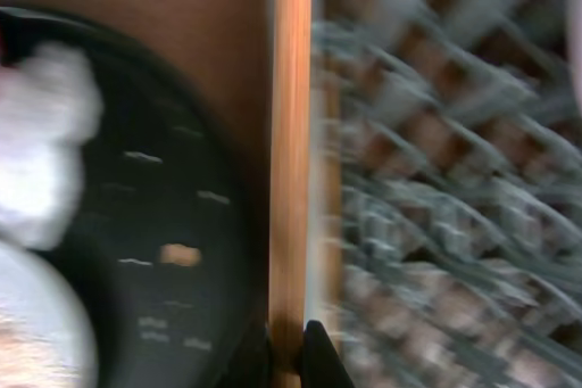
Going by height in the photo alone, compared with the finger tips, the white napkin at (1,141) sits higher.
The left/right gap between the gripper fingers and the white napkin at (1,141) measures 20 centimeters to the left.
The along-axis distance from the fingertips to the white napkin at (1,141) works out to 18 centimeters.
